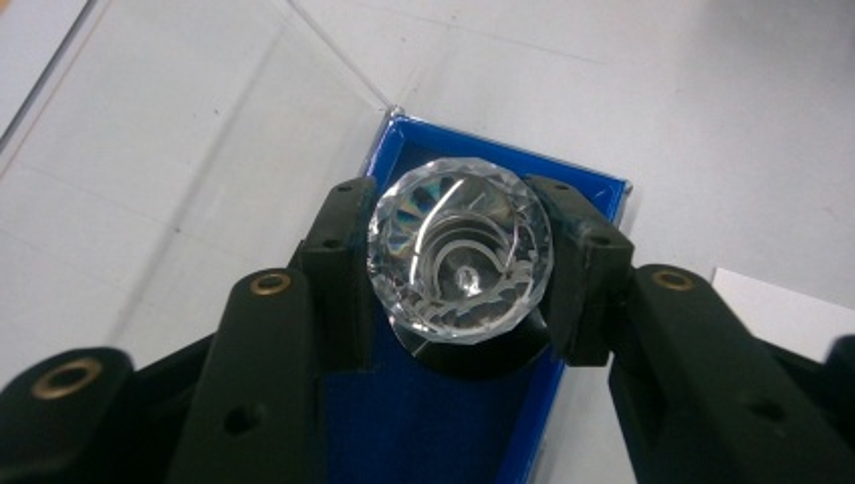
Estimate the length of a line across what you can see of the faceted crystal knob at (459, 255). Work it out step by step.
Real span ≈ 4.0 cm
Endpoints: (459, 160), (459, 343)
Span in pixels = 343 - 160 = 183 px
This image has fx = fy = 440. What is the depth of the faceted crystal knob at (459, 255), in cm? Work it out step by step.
Distance = focal length × real span / span in pixels = 440 × 4.0 / 183 = 9.6 cm
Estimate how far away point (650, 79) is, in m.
0.163
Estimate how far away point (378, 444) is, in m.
0.132
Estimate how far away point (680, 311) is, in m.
0.070
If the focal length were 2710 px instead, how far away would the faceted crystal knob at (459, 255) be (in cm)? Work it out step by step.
Distance = focal length × real span / span in pixels = 2710 × 4.0 / 183 = 59.2 cm
